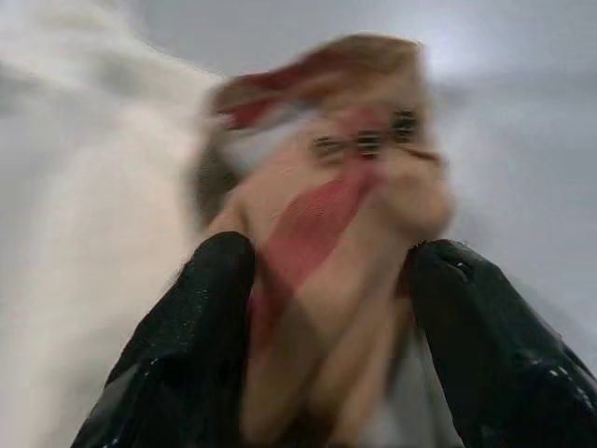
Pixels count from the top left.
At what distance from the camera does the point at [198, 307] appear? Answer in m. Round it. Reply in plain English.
Depth: 0.07 m.

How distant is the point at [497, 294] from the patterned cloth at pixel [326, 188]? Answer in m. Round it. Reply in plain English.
0.05 m or so.

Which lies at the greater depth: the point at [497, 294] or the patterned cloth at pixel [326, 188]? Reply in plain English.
Looks like the patterned cloth at pixel [326, 188].

